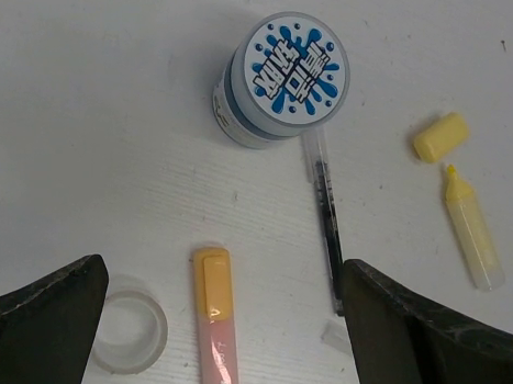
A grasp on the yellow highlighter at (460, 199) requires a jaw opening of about 0.023 m.
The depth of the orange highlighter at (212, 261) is 0.275 m.
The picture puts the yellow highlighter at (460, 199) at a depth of 0.326 m.
